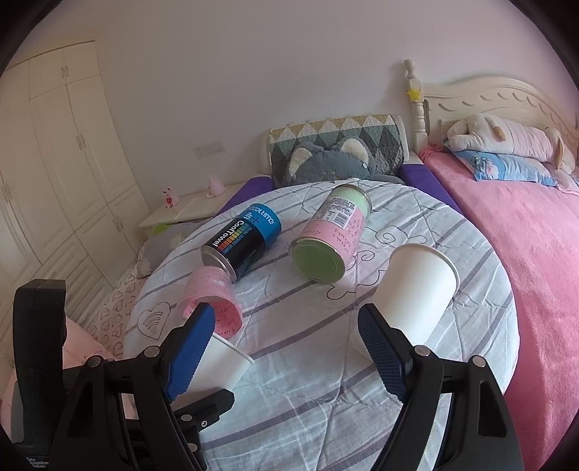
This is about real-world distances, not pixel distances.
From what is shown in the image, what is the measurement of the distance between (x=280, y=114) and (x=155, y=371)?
1329mm

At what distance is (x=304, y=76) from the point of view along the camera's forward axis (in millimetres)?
939

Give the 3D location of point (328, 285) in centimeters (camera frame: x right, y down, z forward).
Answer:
(5.0, 4.3, 25.3)

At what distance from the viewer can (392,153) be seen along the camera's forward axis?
0.889m

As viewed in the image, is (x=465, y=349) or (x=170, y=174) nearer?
(x=465, y=349)

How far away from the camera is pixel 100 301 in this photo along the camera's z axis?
51.97 inches

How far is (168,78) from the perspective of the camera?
1049 millimetres

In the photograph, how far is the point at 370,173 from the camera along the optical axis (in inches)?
34.73

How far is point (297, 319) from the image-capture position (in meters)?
0.225

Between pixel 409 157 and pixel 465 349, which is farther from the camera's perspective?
pixel 409 157

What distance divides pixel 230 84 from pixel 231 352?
1.415 m

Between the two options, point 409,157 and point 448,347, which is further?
point 409,157

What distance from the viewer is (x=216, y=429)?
138mm

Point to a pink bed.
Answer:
(535,253)

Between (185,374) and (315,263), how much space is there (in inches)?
7.38

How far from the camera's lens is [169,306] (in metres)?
0.281

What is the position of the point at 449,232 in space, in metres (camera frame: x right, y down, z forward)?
(0.237, -0.023, 0.259)

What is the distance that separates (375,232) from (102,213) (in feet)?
6.499

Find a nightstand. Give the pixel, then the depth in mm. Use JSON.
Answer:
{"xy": [188, 212], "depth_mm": 1334}
